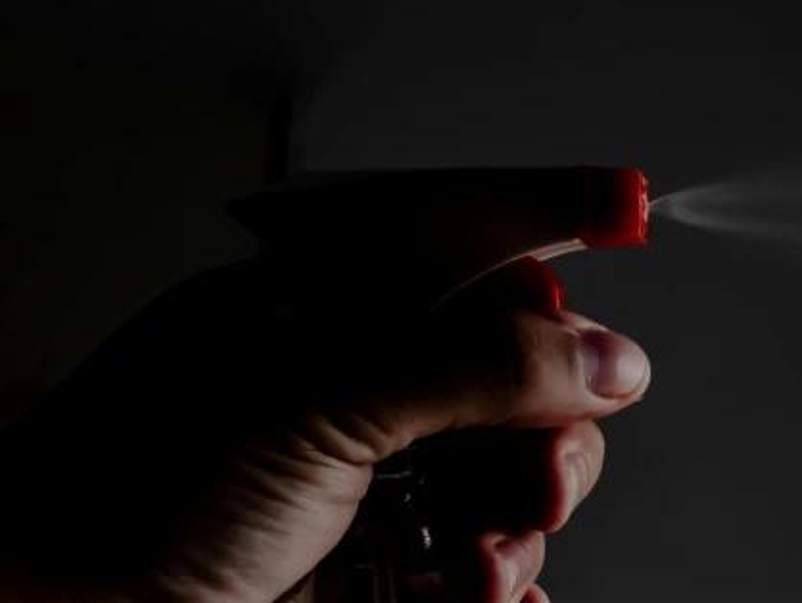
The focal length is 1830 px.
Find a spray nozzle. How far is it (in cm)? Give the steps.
Pixel: (442, 223)
Endpoints: (238, 219), (645, 208)
Size in the image = √((645 - 238)² + (219 - 208)²) = 407 px
Physical size ≈ 9.0 cm
Distance from the camera = focal length · physical size / size in the image = 1830 · 9.0 / 407 = 40.5 cm
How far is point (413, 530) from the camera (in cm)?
44.1
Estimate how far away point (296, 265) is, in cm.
42.1
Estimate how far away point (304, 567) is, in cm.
47.2
